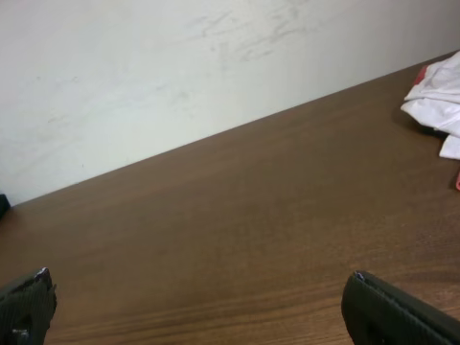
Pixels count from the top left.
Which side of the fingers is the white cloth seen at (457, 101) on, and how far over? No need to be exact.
Close to 30 cm right.
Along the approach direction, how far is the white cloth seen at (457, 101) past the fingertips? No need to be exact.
Approx. 29 cm.
